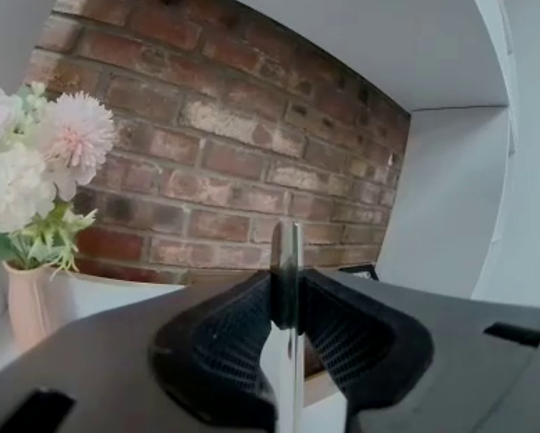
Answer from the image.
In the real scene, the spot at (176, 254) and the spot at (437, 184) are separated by 0.528m, point to point.
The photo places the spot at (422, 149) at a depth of 0.392m.
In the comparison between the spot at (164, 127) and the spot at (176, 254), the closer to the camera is the spot at (164, 127).
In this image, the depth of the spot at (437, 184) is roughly 0.366m.
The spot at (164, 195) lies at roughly 0.319m from the camera.
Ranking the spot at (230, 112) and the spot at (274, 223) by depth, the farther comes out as the spot at (274, 223).
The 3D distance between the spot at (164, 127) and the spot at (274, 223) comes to 0.266m.
